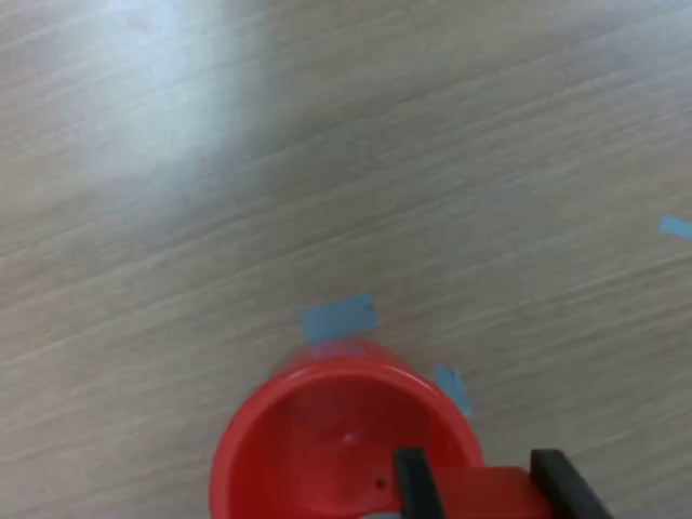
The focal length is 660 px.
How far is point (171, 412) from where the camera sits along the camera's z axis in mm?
300

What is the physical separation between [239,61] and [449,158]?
10.1 cm

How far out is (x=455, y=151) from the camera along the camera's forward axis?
293 mm

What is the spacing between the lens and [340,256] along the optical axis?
0.970 ft

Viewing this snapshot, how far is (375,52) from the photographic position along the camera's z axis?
0.29m

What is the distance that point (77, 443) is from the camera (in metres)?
0.30

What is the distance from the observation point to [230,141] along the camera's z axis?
11.41 inches

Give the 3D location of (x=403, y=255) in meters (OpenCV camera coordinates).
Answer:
(0.026, -0.003, 0.296)

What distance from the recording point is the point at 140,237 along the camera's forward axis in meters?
0.29

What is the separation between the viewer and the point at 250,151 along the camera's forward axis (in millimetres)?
291

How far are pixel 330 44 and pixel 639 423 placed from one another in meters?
0.22

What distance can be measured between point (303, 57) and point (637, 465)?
0.24 meters

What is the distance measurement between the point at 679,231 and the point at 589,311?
5.3 cm

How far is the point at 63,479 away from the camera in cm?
30.1

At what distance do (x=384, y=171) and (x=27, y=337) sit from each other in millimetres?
174

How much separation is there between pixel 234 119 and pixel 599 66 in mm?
161

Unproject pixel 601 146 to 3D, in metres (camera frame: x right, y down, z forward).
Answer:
(0.113, -0.051, 0.294)

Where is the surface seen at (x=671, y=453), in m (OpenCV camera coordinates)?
(0.150, 0.088, 0.307)
